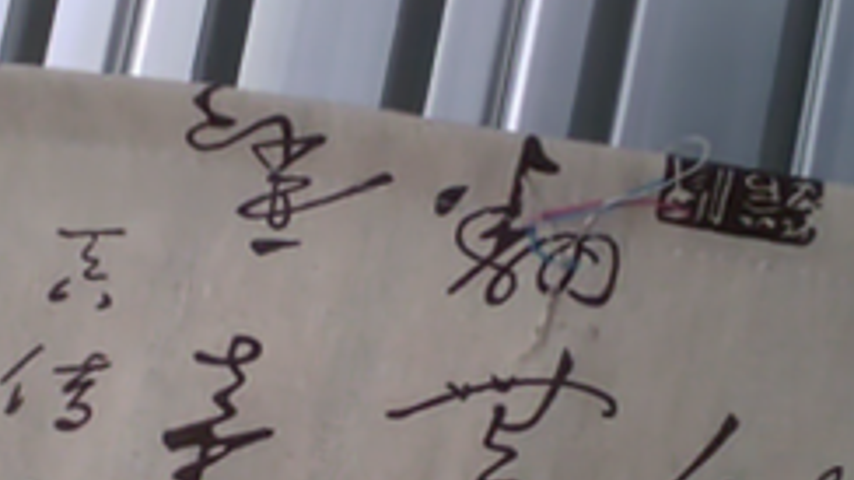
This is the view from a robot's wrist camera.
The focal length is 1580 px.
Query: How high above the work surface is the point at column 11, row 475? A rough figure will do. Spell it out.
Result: Zero millimetres.
